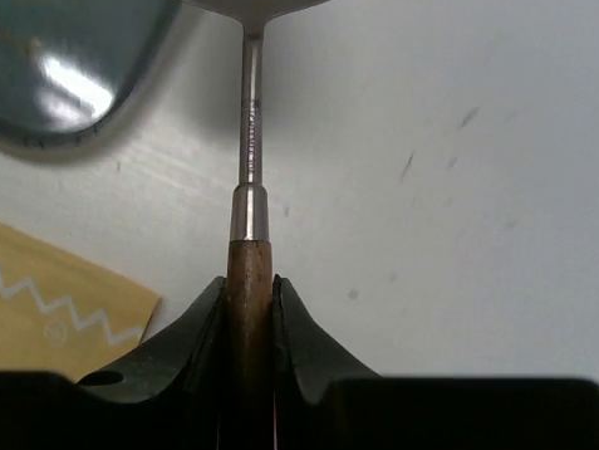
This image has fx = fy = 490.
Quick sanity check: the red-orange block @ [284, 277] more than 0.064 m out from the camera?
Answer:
Not in frame
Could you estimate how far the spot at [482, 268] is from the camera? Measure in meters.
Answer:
Approximately 0.257 m
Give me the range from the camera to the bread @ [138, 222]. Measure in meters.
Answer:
No bread in this image
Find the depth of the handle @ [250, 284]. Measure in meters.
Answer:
Approximately 0.116 m
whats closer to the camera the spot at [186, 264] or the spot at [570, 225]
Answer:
The spot at [186, 264]
